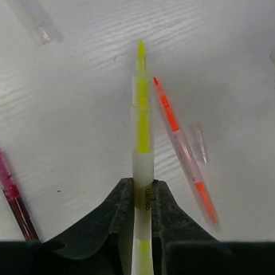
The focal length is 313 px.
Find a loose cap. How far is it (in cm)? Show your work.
Pixel: (33, 13)
Opposite edges: (21, 22), (43, 7)
Size in pixels = √((43 − 21)² + (22 − 7)²) = 27 px
Physical size ≈ 1.9 cm
Depth = focal length × physical size / size in pixels = 313 × 1.9 / 27 = 22.0 cm
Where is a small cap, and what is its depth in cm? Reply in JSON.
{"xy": [198, 141], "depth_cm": 26.4}
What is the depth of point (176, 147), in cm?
25.9
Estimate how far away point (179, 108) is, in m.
0.26
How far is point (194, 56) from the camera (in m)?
0.25
